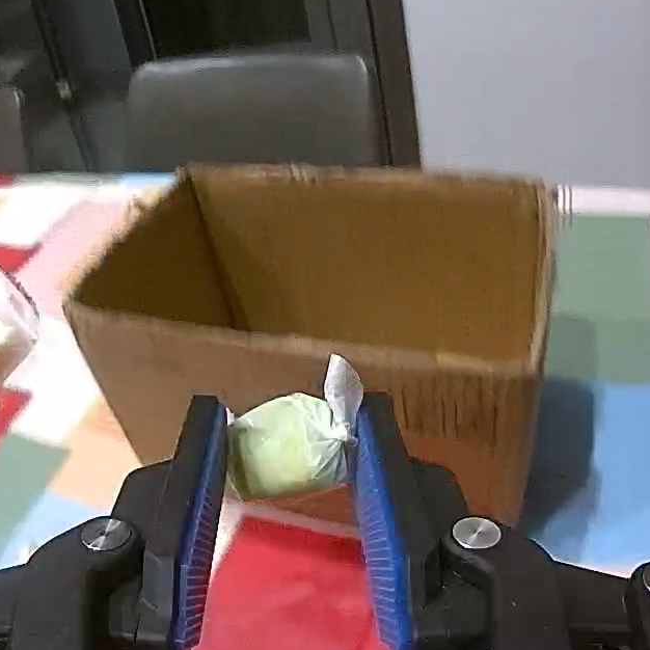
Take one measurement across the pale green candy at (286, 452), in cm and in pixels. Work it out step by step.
Actual size ~ 2.0 cm
Edge pixels: (273, 399), (297, 494)
Size in pixels = sqrt((297 - 273)**2 + (494 - 399)**2) = 98 px
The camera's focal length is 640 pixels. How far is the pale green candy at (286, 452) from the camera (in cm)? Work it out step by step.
Depth = focal length * actual size / size in pixels = 640 * 2.0 / 98 = 13.1 cm
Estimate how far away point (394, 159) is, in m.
1.558
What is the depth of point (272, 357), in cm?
26.7
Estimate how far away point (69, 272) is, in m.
0.641
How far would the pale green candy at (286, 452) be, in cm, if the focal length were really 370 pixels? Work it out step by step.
Depth = focal length * actual size / size in pixels = 370 * 2.0 / 98 = 7.6 cm
